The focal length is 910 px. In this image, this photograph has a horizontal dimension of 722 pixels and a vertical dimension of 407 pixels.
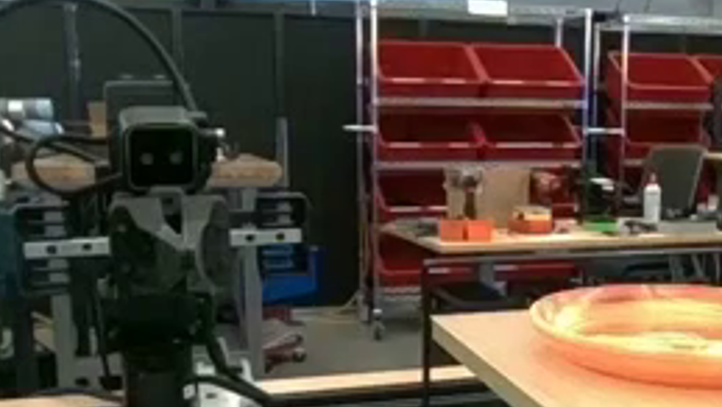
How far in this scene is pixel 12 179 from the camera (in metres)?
2.77

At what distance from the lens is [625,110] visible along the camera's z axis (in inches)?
158.21

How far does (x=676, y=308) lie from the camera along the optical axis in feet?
1.56

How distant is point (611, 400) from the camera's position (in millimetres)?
355

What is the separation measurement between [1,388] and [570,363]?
284.2 centimetres

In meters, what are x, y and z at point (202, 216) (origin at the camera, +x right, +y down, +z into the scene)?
(-0.100, 0.010, 0.598)

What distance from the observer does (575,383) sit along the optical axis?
0.38m

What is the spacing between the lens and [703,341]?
439mm

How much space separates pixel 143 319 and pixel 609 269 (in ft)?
10.20

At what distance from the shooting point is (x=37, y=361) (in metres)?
2.88

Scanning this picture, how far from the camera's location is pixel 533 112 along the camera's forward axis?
4.00m

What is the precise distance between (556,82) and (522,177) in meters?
0.79

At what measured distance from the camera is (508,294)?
328.0cm

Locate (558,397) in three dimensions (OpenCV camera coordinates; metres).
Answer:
(0.083, 0.081, 0.364)

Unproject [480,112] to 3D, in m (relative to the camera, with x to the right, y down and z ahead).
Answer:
(0.535, -0.390, 3.990)
